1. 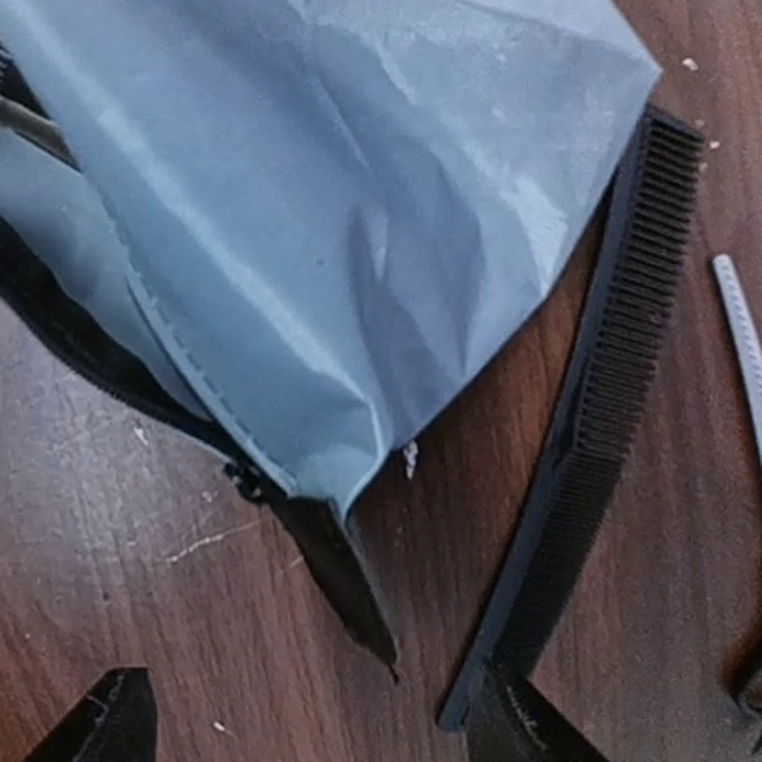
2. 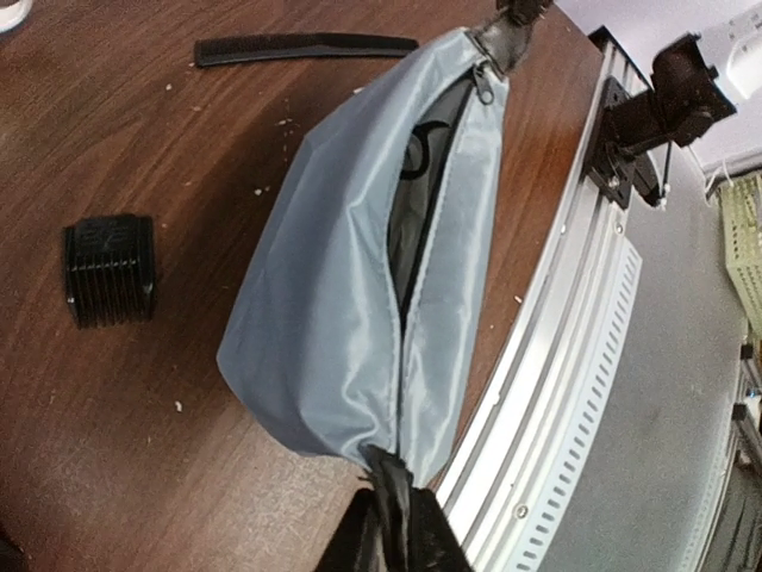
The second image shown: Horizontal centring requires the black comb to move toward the right.
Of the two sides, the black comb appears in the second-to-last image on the right.
